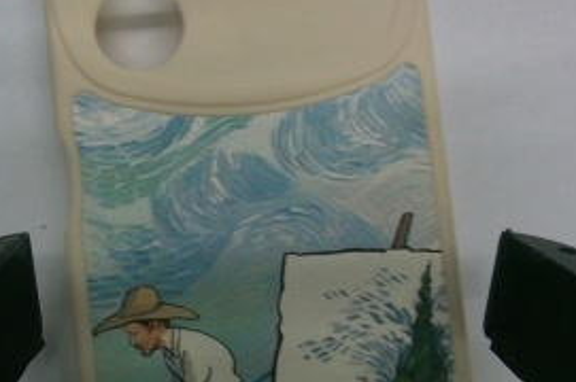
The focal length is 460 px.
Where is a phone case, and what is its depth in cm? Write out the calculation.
Location: (270, 340)
Opposite edges: (71, 231), (447, 195)
Size in the image = sqrt((447 - 71)**2 + (231 - 195)**2) = 378 px
Actual size ~ 8.4 cm
Depth = focal length * actual size / size in the image = 460 * 8.4 / 378 = 10.2 cm
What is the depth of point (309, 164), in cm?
9.9
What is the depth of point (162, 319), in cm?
9.6
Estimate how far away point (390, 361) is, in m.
0.097
